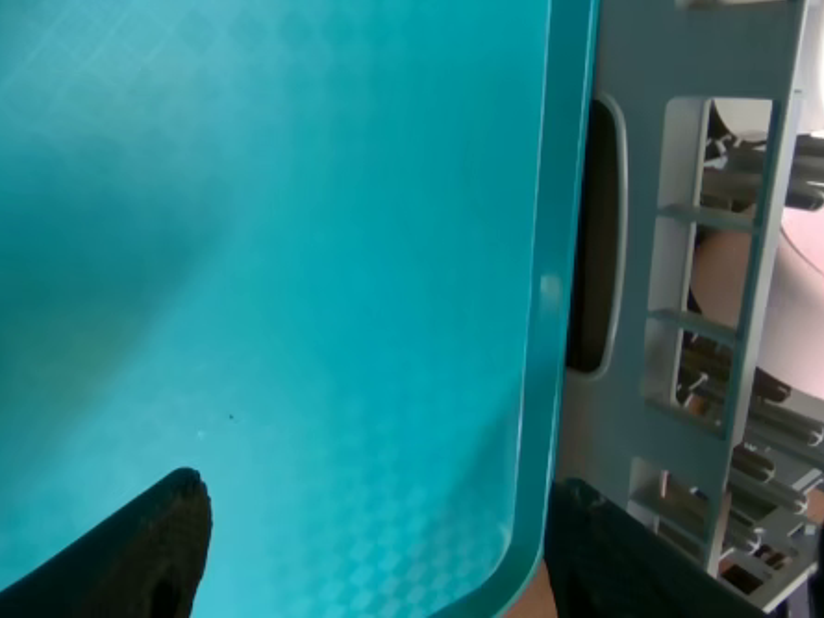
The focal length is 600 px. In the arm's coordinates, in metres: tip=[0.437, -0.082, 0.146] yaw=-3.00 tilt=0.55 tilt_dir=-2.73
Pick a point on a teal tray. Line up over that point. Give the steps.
Teal tray: at (182, 200)
Going straight down, the gripper lands at: (164, 267)
Offset right in the image ≈ 0.008 m
Offset up in the image ≈ 0.023 m
Image right, in the arm's axes = (cos(yaw), sin(yaw)) = (cos(-3.00), sin(-3.00)) = (-0.990, -0.141)
Image up, in the arm's axes = (-sin(yaw), cos(yaw)) = (0.141, -0.990)
Move = offset right × image right + offset up × image up = 0.008 × (-0.990, -0.141) + 0.023 × (0.141, -0.990) = (-0.005, -0.024) m
Target = tip + move = (0.437, -0.082) + (-0.005, -0.024) = (0.432, -0.106) m
Length of the move = √((-0.005)² + (-0.024)²) = 0.025 m
Lined up before moving (within 0.02 m)? 0.025 ≥ 0.02, so no
